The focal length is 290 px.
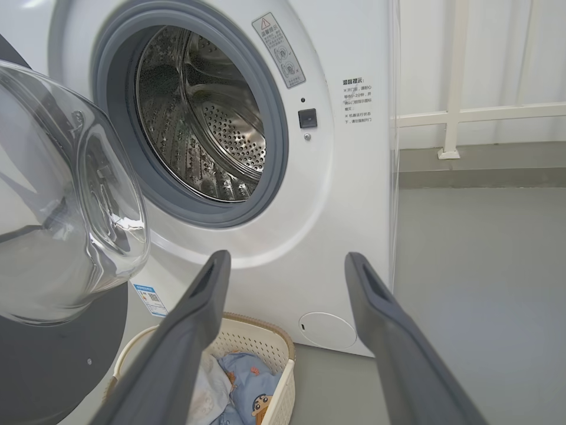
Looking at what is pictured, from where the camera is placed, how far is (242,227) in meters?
0.48

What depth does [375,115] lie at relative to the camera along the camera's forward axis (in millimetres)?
296

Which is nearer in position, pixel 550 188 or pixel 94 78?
pixel 94 78

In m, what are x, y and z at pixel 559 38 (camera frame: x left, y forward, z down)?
(-0.839, 0.838, -0.527)

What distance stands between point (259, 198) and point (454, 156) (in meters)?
0.92

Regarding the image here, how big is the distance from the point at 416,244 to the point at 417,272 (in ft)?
0.39

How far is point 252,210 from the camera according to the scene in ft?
1.46

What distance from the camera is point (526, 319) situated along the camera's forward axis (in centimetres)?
54.8

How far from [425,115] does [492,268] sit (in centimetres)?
57.2

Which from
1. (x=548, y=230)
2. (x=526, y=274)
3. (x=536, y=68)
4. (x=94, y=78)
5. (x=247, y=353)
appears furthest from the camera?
(x=536, y=68)

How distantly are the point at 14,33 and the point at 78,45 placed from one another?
120 millimetres

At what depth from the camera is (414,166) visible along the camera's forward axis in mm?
1035

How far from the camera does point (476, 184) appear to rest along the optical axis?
39.86 inches

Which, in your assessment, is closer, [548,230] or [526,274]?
[526,274]

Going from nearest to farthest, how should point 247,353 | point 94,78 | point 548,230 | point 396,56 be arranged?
point 396,56 < point 94,78 < point 247,353 < point 548,230

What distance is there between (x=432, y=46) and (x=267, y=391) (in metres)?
1.07

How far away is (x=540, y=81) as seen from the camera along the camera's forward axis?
0.91 m

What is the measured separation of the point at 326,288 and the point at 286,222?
0.12 meters

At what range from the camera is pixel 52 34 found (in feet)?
1.23

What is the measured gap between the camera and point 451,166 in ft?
3.34

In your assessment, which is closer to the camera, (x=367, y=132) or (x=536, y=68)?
(x=367, y=132)

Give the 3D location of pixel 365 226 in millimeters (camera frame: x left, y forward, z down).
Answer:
(-105, 369, 18)

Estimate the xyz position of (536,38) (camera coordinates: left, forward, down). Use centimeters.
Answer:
(-78.2, 85.9, -53.5)
